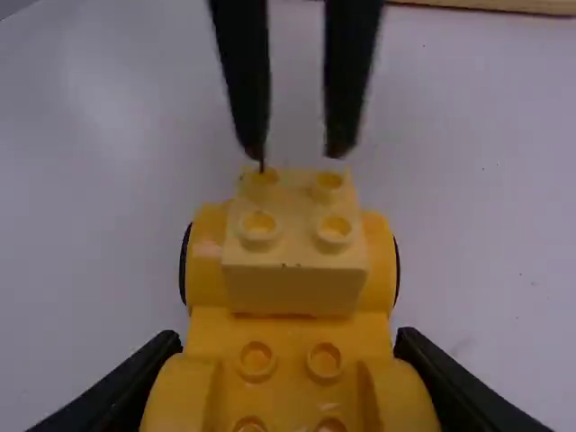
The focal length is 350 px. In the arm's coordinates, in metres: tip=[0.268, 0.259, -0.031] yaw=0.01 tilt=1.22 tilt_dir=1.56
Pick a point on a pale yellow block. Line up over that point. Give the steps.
Pale yellow block: pixel (295, 287)
Going straight down, the gripper lands at: (291, 349)
Offset right in the image ≈ 0.000 m
Offset up in the image ≈ 0.005 m
Image right, in the arm's axes = (cos(yaw), sin(yaw)) = (cos(0.01), sin(0.01)) = (1.000, 0.010)
Image up, in the arm's axes = (-sin(yaw), cos(yaw)) = (-0.010, 1.000)
Move = offset right · image right + offset up · image up = 0.000 · (1.000, 0.010) + 0.005 · (-0.010, 1.000) = (0.000, 0.005) m
Target = tip + move = (0.268, 0.259) + (0.000, 0.005) = (0.268, 0.264) m
Length of the move = √(0.000² + 0.005²) = 0.005 m
Already lined up (within 0.02 m)? 0.005 < 0.02, so yes
